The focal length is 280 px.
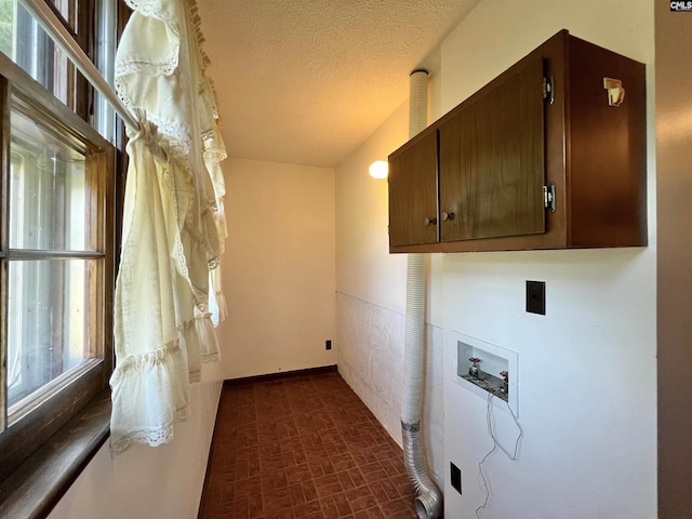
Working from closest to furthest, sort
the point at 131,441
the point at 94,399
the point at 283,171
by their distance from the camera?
the point at 131,441
the point at 94,399
the point at 283,171

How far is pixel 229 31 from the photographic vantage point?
1301mm

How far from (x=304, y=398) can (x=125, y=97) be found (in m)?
2.73

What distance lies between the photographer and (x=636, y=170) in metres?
0.71

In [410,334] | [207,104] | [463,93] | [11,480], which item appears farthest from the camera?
[410,334]

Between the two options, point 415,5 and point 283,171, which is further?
point 283,171

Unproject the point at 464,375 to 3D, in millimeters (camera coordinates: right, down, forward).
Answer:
(558, 548, 1311)

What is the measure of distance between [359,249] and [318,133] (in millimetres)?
1089

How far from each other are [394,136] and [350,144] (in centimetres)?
68

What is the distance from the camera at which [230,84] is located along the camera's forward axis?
67.1 inches

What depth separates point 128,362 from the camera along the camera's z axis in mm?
641

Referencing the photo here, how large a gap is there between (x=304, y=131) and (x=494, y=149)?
1.90 m

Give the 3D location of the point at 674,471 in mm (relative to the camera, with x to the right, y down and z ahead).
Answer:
(827, 536, 701)

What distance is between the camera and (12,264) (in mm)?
546

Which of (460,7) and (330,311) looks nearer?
(460,7)

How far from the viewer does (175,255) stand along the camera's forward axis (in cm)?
77

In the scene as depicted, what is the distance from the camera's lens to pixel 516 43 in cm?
104

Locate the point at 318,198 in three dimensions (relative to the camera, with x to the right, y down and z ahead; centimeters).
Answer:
(-33, -73, 333)

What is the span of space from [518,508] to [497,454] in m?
0.17

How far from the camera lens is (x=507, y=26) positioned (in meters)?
1.06

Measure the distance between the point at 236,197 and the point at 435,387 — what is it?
264cm

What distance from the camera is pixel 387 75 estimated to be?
1.63m

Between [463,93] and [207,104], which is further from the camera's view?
[463,93]
